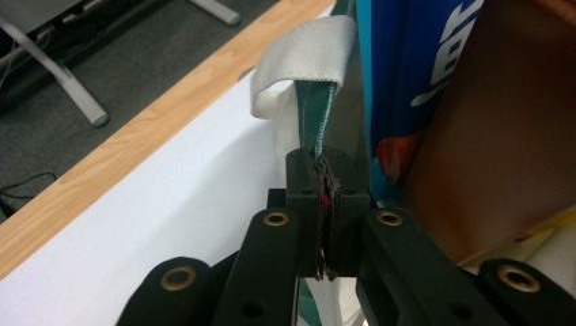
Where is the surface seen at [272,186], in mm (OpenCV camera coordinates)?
(-14, 20, 258)

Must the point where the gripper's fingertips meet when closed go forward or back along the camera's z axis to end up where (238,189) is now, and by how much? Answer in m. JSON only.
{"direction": "forward", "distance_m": 0.151}

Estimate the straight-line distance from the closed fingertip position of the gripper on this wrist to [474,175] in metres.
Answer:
0.067

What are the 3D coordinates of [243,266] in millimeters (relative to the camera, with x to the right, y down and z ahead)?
(-9, 20, 58)

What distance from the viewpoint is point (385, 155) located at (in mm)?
163

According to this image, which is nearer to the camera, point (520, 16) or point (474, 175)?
point (520, 16)

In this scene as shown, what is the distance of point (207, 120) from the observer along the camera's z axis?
12.12 inches

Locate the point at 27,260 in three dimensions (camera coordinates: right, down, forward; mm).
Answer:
(-231, 86, 260)

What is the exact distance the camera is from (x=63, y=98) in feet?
4.399

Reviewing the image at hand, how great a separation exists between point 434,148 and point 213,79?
0.291 metres

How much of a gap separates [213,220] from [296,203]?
187 millimetres

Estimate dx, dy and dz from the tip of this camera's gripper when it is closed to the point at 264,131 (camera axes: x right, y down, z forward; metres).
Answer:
(-0.033, -0.034, 0.177)

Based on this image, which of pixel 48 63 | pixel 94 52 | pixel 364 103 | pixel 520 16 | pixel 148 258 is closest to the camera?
pixel 520 16

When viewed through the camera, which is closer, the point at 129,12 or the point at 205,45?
the point at 205,45

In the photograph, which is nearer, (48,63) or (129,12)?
(48,63)

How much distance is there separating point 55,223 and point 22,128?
1.375 metres

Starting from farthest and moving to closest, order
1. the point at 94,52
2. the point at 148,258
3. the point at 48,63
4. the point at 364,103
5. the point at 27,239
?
the point at 94,52, the point at 48,63, the point at 27,239, the point at 148,258, the point at 364,103

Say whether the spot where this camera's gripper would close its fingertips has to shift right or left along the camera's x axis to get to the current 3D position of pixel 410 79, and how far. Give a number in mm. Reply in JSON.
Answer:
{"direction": "right", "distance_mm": 36}

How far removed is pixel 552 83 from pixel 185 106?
336 millimetres

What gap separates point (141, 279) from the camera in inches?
9.31

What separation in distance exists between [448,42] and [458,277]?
0.085 meters

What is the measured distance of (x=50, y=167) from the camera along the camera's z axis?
3.769 ft

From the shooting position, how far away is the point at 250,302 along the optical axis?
2.00 inches

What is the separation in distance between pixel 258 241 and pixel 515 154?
88 mm

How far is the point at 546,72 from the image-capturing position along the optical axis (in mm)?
76

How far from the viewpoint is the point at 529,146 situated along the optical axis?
0.089 meters

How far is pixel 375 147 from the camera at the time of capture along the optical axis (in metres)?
0.138
